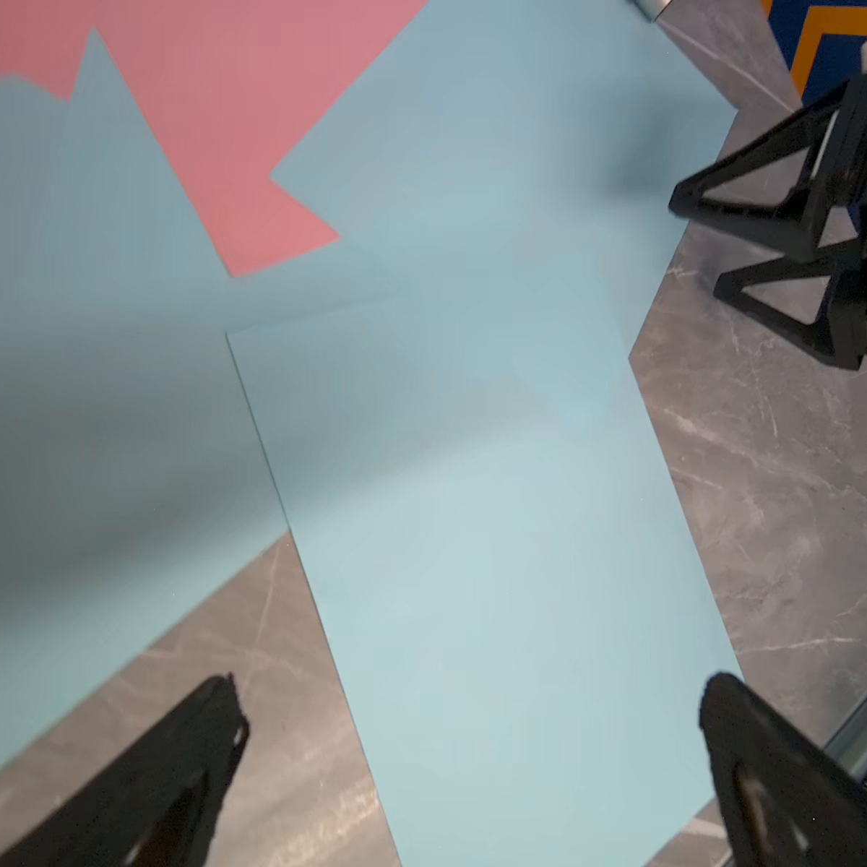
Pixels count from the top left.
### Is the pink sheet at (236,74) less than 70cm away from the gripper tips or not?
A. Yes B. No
A

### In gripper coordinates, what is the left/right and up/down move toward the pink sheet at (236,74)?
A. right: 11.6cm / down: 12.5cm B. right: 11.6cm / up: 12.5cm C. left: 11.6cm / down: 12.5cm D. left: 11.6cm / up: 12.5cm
D

